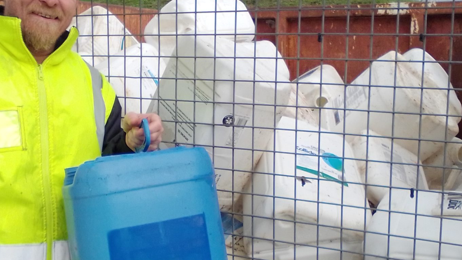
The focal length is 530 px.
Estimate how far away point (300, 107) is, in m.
2.225
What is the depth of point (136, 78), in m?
2.176
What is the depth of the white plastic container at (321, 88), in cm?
275.2
